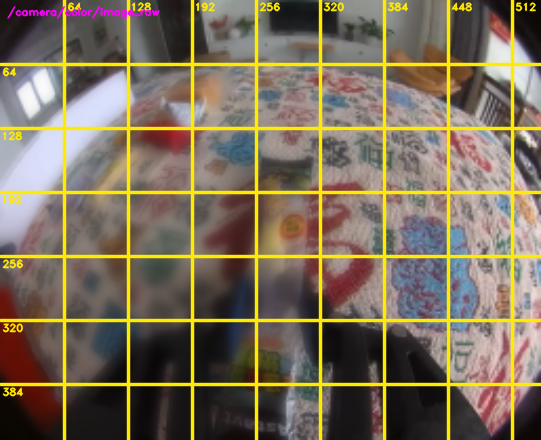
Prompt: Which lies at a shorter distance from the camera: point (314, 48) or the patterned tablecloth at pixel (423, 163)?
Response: patterned tablecloth at pixel (423, 163)

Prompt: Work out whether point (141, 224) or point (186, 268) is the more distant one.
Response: point (141, 224)

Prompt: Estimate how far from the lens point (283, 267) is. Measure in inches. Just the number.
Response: 4.4

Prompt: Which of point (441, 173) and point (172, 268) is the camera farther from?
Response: point (441, 173)

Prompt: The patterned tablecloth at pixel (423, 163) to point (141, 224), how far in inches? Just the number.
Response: 11.3

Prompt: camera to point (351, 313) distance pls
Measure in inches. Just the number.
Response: 4.4

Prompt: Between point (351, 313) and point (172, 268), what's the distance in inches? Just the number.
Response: 4.8

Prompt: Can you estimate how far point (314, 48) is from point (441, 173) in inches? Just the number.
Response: 97.4

